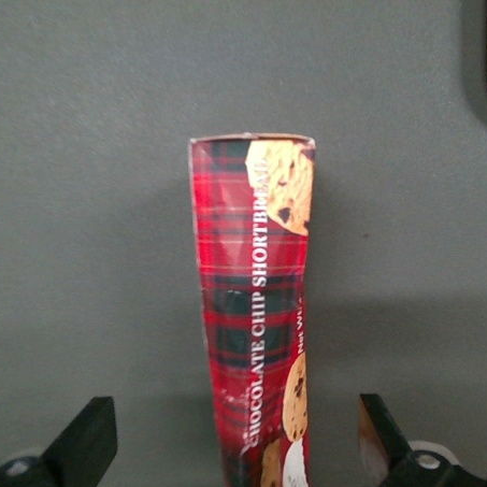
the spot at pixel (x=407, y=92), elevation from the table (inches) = 0.0
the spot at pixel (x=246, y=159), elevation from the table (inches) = 3.7
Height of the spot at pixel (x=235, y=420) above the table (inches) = 3.5
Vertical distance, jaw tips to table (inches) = 2.4
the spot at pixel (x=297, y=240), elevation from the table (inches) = 3.5
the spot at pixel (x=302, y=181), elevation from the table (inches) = 3.5
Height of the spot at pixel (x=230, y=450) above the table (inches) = 3.5
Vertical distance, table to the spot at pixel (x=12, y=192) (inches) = 0.0
